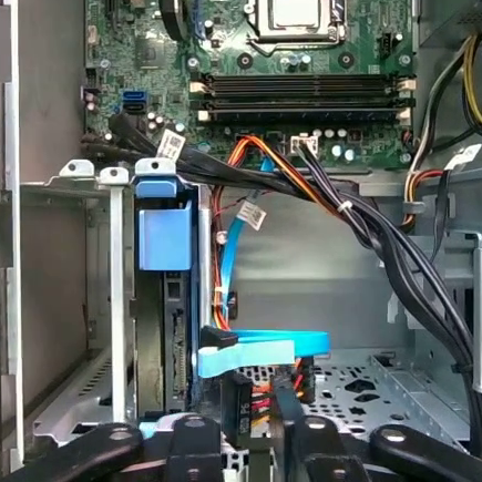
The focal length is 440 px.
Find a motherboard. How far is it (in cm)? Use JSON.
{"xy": [283, 47], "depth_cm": 32.3}
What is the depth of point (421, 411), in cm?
23.8
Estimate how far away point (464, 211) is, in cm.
25.2
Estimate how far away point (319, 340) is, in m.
0.175
